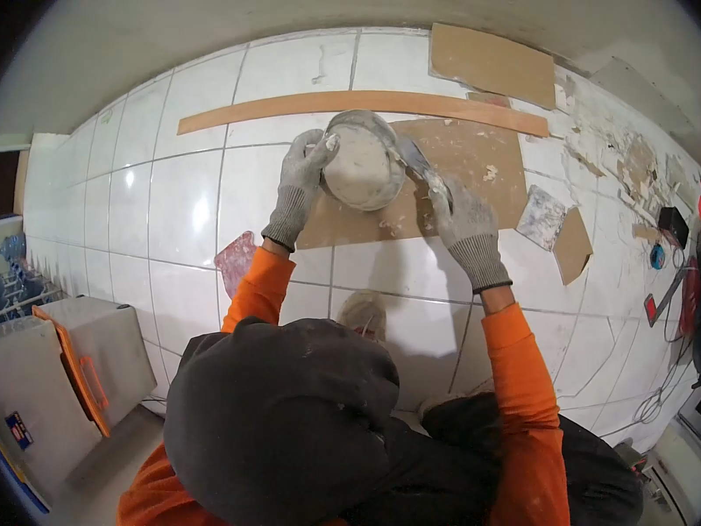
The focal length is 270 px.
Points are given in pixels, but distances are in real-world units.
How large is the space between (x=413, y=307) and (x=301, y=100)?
513mm

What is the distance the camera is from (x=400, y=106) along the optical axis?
47.9cm

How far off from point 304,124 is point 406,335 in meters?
0.503

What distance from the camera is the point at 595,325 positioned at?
46.5cm

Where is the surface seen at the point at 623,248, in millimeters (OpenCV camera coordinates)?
(689, -49, 415)

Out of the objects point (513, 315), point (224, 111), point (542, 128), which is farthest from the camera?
point (224, 111)

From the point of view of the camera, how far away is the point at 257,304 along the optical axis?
1.136 ft

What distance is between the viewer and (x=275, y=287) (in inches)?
14.54

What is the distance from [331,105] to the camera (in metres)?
0.502

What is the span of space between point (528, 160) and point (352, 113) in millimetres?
370

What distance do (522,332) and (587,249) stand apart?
345 mm

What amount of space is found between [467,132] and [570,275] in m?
0.394

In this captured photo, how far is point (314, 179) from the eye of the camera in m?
0.355

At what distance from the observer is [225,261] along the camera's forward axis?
60.1 centimetres

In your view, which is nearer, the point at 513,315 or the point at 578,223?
the point at 513,315

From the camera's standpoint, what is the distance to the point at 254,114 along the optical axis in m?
0.533

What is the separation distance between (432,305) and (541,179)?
0.366 m

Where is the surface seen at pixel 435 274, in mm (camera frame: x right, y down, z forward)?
(171, 24, 529)

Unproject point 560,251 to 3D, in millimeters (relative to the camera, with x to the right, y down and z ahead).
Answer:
(454, -30, 456)

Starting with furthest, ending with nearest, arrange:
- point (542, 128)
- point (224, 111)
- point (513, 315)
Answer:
point (224, 111), point (542, 128), point (513, 315)

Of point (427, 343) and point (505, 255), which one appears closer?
point (505, 255)

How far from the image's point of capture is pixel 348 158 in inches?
17.85
